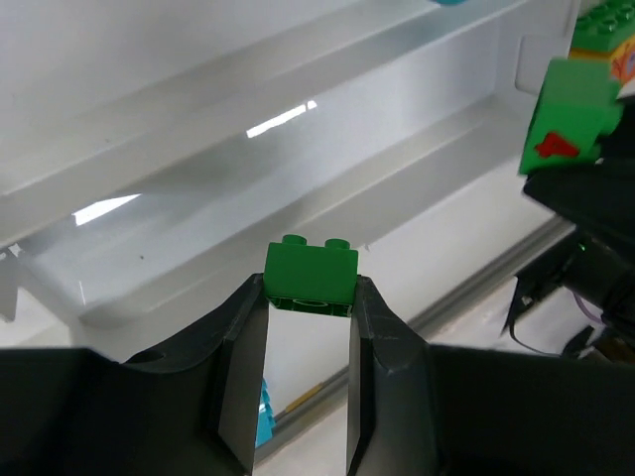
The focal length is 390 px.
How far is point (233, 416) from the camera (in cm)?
8.7
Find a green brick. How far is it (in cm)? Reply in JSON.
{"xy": [607, 25], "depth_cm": 23.8}
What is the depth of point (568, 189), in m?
0.138
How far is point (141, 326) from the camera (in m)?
0.184
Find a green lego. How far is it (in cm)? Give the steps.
Location: (308, 278)
Opposite edges: (265, 271), (356, 279)
Size in pixels = √((356 − 265)² + (279 − 271)²) = 91 px
True size ≈ 3.1 cm
Depth = focal length × true size / size in pixels = 390 × 3.1 / 91 = 13.3 cm
